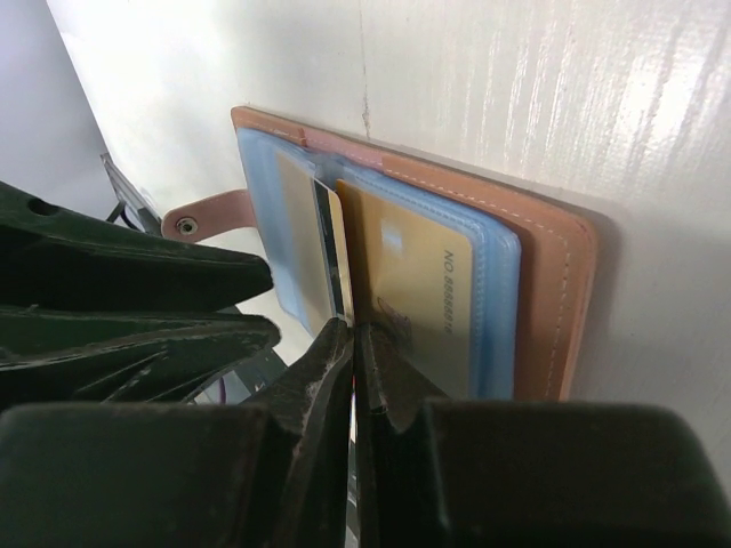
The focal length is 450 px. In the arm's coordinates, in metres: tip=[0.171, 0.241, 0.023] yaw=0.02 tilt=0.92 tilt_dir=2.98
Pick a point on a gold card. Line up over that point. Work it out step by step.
Gold card: pixel (409, 262)
Going straight down, the gripper lands at: (386, 309)
Gap right in the image ~ 0.015 m
Gap up in the image ~ 0.036 m
Image right, in the arm's axes = (cos(yaw), sin(yaw)) = (cos(0.02), sin(0.02)) = (1.000, 0.020)
Image up, in the arm's axes = (-sin(yaw), cos(yaw)) = (-0.020, 1.000)
Move = gap right * image right + gap up * image up = 0.015 * (1.000, 0.020) + 0.036 * (-0.020, 1.000) = (0.014, 0.036) m
Target = tip + move = (0.171, 0.241) + (0.014, 0.036) = (0.185, 0.277) m
Length of the move = sqrt(0.014**2 + 0.036**2) = 0.039 m
Lined up before moving (within 0.02 m)? 0.039 >= 0.02, so no
